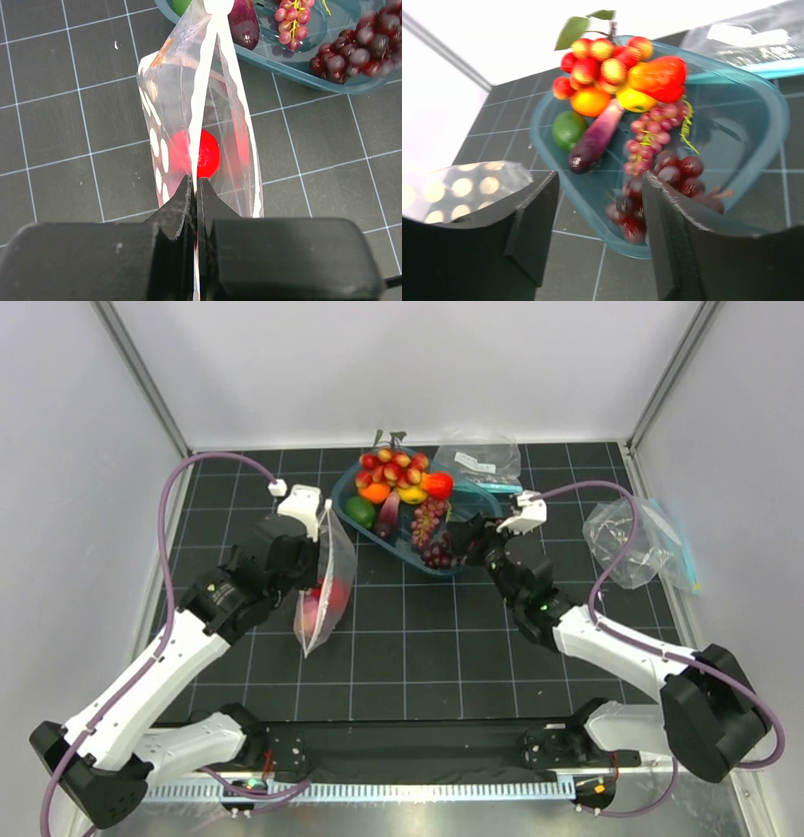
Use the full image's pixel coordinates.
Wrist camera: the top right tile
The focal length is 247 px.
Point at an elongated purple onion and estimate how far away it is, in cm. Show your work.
Pixel: (594, 138)
Opposite edges: (586, 130), (608, 145)
Span in the image = sqrt((608 - 586)^2 + (145 - 130)^2) = 27 px
Real span: about 4.2 cm
Distance from the camera = focal length * real span / span in the image = 247 * 4.2 / 27 = 38.4 cm
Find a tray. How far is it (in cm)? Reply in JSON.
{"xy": [753, 164], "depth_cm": 22.7}
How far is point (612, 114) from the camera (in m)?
0.405
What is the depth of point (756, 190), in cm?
28.5
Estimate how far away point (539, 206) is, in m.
0.107
